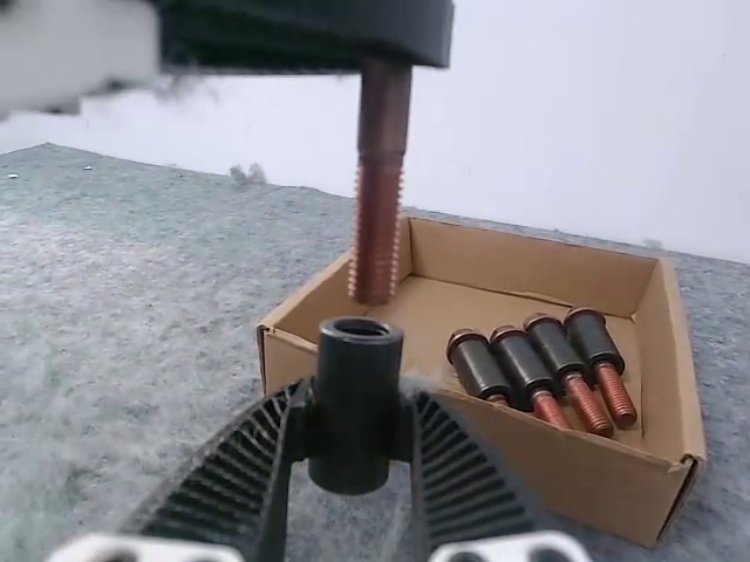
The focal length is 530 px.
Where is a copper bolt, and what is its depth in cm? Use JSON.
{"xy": [621, 406], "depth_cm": 27.7}
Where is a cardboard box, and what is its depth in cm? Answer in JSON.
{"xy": [464, 275], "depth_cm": 41.4}
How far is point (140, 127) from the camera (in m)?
0.71
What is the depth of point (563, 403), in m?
0.29
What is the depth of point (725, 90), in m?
0.44
